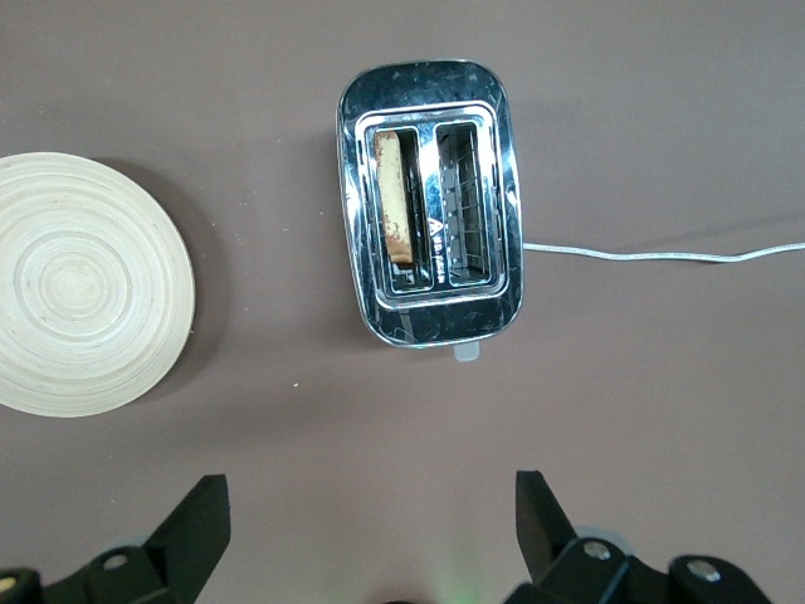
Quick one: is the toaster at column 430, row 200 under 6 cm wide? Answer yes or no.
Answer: No
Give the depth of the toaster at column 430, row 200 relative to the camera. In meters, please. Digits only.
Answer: 0.423
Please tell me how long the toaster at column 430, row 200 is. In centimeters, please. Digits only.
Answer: 24.5
